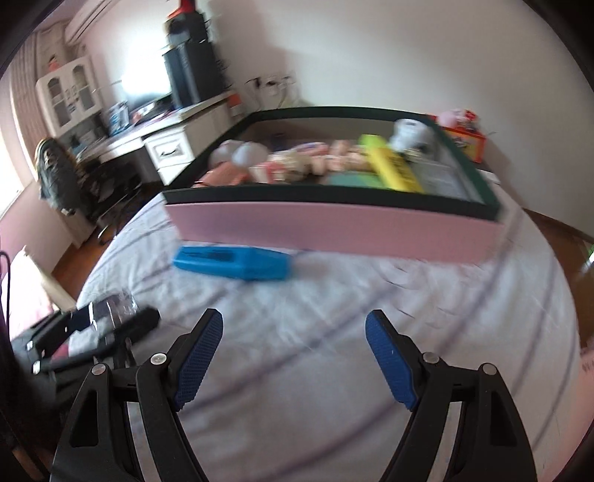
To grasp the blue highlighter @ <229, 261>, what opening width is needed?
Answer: 0.024 m
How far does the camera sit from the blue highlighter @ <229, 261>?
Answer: 0.166 m
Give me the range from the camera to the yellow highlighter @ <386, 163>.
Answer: 0.164 m
